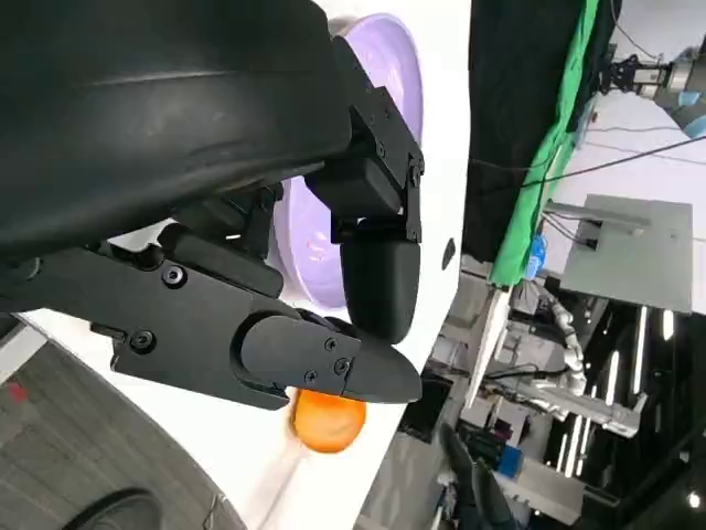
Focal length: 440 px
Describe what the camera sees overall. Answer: A black robot gripper reaches over a white table holding a purple dish and a round orange object. The view is turned sideways, with a grey floor at the lower left. Behind the table are a green cloth over something black, a robot arm and other lab equipment under bright strip lights.
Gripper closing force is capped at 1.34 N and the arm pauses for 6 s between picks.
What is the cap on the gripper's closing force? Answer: 1.34 N
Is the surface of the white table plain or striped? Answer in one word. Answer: Plain
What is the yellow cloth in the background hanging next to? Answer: The cloth is green, not yellow; it's next to black material.
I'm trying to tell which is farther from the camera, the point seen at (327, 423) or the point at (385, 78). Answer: The point seen at (327, 423)
